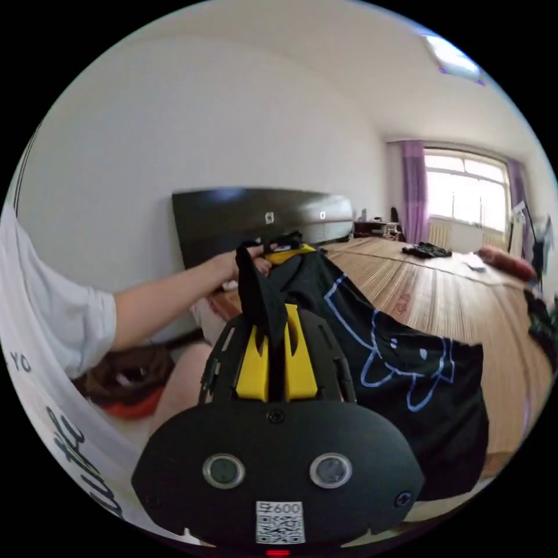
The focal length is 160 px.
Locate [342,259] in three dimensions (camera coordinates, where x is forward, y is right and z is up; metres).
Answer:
(1.194, 0.506, 0.196)

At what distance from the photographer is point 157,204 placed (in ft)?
3.093

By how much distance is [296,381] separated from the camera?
0.062 m

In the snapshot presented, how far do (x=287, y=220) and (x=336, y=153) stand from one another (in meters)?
1.631

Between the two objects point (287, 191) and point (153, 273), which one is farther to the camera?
point (287, 191)

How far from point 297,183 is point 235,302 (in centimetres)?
163.7

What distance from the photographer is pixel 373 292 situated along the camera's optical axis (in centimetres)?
70.1

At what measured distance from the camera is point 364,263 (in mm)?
1079

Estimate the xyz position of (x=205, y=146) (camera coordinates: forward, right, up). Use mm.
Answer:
(1002, -595, 1157)

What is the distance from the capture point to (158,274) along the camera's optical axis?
1.090 m

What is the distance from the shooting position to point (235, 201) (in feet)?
4.187

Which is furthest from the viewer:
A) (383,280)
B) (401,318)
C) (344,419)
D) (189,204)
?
(189,204)

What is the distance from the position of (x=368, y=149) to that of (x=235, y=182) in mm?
3438

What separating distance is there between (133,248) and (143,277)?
23.7 centimetres

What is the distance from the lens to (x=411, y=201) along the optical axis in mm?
3226

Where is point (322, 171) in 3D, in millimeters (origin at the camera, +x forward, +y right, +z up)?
(1881, 638, 1558)

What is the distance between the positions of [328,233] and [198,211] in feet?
5.480

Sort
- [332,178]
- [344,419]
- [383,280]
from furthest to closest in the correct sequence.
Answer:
[332,178] → [383,280] → [344,419]

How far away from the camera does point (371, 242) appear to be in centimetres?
186.1

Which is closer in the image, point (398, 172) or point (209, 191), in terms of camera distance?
point (209, 191)

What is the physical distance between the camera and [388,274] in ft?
2.840

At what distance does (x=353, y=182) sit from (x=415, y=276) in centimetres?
245.4

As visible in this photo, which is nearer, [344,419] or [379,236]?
[344,419]
